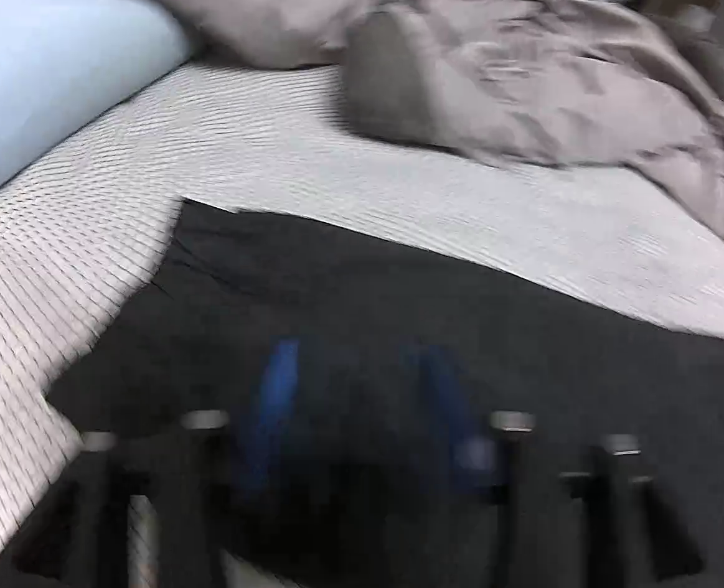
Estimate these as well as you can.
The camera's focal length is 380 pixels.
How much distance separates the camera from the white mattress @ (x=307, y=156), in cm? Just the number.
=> 32.3
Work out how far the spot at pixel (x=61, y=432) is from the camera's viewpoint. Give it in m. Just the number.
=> 0.139
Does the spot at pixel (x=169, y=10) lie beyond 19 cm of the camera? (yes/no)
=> Yes.
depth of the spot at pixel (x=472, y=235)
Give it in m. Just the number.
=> 0.308
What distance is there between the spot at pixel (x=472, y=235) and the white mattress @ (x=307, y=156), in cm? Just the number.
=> 16.0
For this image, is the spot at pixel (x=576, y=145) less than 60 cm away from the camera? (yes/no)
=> Yes.
